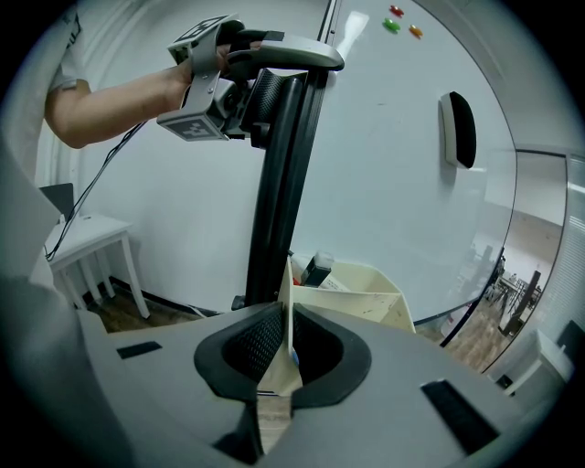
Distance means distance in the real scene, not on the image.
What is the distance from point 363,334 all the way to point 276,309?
0.211 feet

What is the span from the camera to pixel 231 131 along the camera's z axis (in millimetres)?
131

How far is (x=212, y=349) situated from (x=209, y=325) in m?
0.022

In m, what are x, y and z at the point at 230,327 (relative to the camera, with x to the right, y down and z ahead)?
(-0.034, 0.053, 0.065)

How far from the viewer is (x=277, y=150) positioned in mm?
98

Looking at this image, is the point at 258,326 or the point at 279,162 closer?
the point at 258,326

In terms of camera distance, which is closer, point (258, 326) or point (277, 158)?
point (258, 326)

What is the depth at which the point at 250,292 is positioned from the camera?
0.130 m

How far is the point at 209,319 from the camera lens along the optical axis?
0.233 ft

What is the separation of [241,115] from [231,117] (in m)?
0.013

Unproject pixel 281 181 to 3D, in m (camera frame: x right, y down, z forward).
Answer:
(-0.009, -0.045, 0.115)

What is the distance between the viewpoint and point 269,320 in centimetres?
9.1

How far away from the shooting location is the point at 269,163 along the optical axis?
4.41 inches

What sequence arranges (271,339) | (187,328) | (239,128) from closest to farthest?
(187,328) → (271,339) → (239,128)

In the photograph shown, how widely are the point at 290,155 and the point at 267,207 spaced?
4.8cm

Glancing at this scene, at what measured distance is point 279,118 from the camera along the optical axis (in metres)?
0.107

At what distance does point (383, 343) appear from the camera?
0.049m

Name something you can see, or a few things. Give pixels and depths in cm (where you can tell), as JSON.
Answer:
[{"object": "small white table", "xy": [87, 242]}, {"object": "black bar", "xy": [279, 184], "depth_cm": 11.4}, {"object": "cream pen tray", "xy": [366, 297]}]
